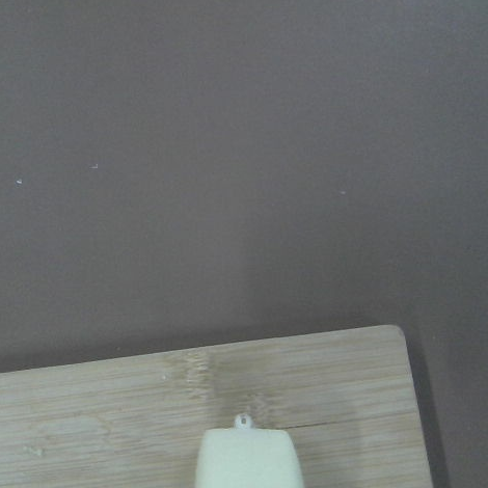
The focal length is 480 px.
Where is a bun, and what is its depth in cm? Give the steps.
Position in the image: (248, 463)
Edge pixels: (198, 450), (296, 450)
Apparent span = 296 - 198 = 98 px
Physical span ≈ 3.2 cm
Depth = focal length × physical span / apparent span = 480 × 3.2 / 98 = 15.7 cm
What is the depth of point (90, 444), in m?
0.189
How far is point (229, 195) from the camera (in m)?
0.222
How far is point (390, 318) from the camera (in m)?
0.212
